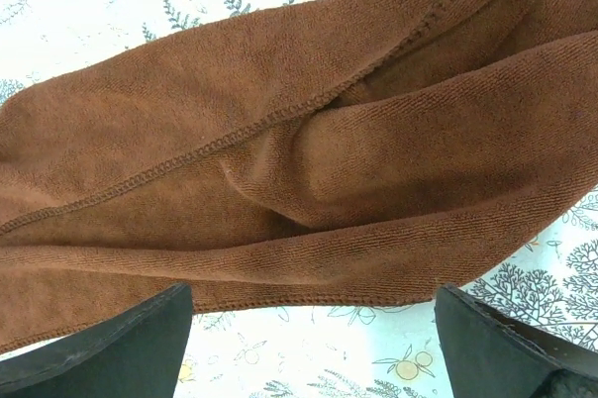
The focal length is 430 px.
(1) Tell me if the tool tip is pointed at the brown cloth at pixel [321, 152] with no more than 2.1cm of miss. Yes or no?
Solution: yes
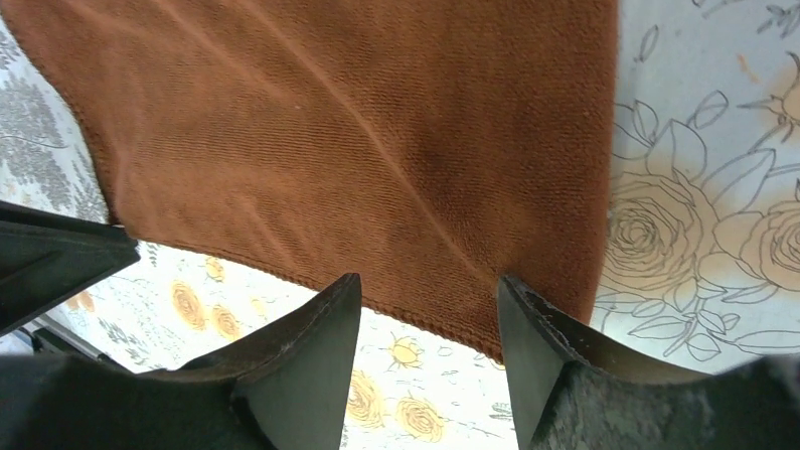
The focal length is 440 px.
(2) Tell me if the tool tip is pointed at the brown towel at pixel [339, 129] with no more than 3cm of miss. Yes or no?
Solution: no
